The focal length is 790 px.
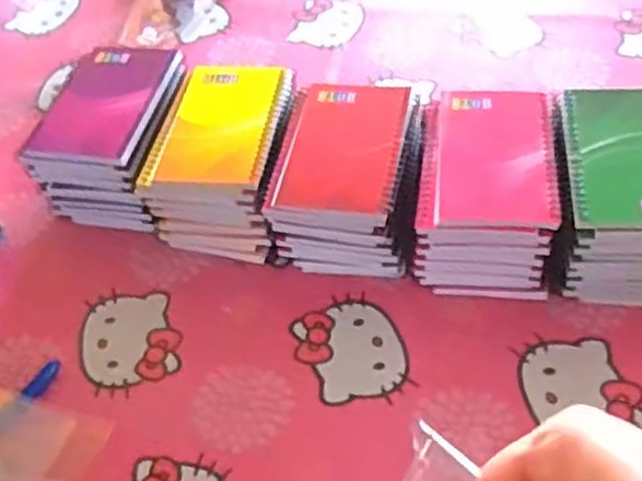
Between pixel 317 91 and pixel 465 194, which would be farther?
pixel 317 91

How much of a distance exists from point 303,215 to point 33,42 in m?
0.44

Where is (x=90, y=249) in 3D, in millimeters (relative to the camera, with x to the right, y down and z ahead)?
(-186, 8, 639)

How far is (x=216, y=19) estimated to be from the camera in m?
0.82

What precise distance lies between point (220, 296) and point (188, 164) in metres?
0.10

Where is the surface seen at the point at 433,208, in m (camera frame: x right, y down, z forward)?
(0.077, -0.022, 0.539)

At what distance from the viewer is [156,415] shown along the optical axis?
0.53 meters

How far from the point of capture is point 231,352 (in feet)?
1.84

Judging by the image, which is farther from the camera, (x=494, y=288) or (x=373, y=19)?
(x=373, y=19)

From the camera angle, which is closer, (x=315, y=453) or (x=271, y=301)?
(x=315, y=453)

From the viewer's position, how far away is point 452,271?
56.1cm

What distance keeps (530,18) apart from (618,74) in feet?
0.39

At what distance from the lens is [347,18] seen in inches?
31.61

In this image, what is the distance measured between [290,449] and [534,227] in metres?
0.22

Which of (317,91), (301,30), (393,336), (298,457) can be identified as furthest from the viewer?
(301,30)

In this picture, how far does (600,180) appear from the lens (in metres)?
0.52

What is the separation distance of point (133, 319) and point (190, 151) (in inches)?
5.28

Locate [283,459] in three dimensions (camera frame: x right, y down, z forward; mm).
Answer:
(-24, 141, 505)

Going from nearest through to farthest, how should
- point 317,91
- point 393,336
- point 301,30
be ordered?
1. point 393,336
2. point 317,91
3. point 301,30

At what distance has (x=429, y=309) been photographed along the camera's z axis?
57.2 centimetres

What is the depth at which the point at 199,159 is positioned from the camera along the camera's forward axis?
1.964ft

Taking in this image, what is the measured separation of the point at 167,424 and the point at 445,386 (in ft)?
0.62

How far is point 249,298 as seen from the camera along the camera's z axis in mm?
591
